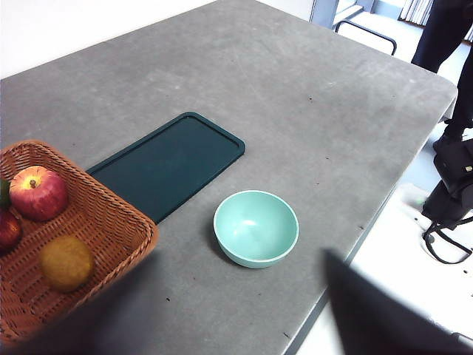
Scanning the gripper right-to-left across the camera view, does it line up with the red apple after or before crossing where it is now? After
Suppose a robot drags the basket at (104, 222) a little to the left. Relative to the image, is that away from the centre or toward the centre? Away from the centre
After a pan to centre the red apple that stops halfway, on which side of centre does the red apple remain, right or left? Left
